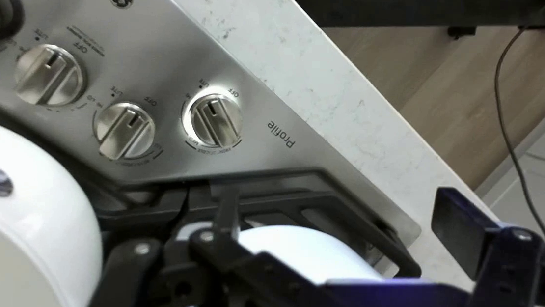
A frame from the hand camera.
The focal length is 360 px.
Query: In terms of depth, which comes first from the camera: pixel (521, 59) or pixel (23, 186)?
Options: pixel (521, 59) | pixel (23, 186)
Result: pixel (23, 186)
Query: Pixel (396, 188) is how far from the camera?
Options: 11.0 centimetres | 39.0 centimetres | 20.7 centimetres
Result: 39.0 centimetres
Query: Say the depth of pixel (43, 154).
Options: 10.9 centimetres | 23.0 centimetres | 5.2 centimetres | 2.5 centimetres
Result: 23.0 centimetres
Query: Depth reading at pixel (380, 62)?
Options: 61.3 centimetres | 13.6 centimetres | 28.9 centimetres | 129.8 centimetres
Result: 129.8 centimetres
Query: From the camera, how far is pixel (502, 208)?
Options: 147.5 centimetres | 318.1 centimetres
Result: 147.5 centimetres
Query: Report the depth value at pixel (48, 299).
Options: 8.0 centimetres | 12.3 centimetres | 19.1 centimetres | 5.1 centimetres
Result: 19.1 centimetres
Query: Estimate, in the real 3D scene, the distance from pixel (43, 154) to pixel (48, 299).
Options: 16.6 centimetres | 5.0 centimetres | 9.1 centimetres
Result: 9.1 centimetres
